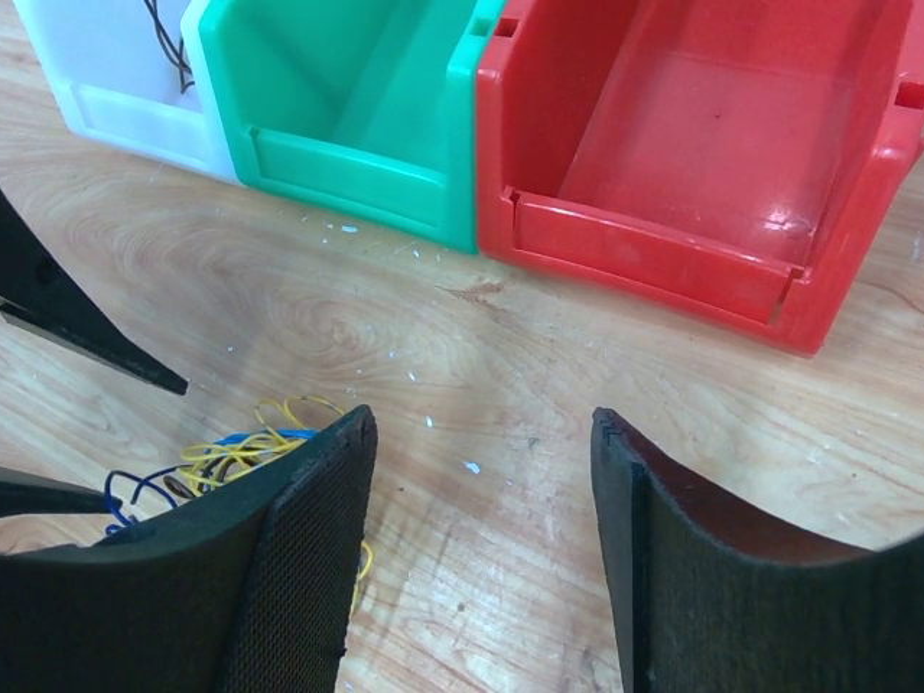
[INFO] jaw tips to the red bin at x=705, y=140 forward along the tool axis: 13.7cm.
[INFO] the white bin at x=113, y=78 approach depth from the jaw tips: 22.5cm.
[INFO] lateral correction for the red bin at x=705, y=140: Right.
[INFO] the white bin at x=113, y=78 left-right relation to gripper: Left.
